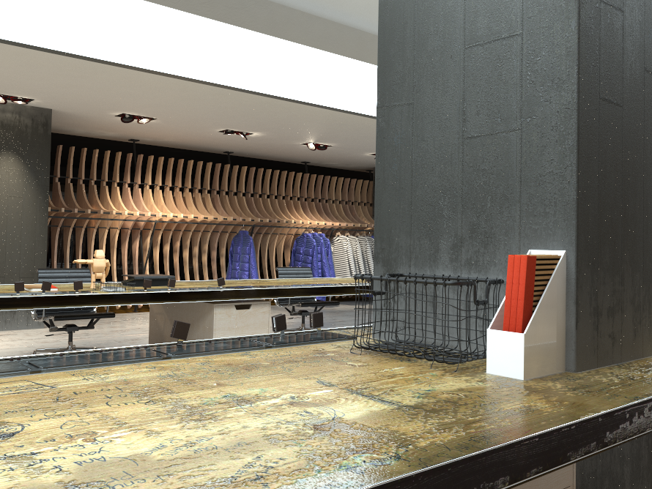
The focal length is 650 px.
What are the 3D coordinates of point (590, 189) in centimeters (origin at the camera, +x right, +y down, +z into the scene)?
(86, -18, 213)

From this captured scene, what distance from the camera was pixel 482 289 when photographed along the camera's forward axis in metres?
2.32

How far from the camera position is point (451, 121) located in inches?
95.8

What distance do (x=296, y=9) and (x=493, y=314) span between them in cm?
306

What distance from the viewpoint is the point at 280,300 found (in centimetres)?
744

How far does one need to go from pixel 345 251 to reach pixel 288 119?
162 inches

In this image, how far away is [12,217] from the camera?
25.7ft

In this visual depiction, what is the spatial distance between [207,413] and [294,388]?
331mm

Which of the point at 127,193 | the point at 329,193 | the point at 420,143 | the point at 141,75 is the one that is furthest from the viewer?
the point at 329,193

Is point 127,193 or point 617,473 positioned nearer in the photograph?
point 617,473

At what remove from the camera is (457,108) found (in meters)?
2.42

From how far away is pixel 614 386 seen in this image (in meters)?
1.88

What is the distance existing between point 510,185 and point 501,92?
1.09 ft

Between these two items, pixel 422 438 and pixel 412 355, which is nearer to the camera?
pixel 422 438

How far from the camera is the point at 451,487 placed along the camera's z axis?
117cm

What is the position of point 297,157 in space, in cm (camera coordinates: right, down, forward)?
(-55, -166, 1222)

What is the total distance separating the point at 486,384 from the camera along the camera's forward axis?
185cm

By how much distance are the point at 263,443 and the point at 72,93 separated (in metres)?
6.90

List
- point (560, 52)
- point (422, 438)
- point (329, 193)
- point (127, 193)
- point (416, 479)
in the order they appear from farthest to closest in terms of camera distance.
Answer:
point (329, 193) → point (127, 193) → point (560, 52) → point (422, 438) → point (416, 479)

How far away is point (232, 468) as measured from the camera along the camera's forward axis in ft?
3.66

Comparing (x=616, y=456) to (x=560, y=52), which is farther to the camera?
(x=616, y=456)

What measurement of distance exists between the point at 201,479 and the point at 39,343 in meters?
6.57

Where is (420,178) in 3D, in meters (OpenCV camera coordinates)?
(0.37, -0.26, 2.54)
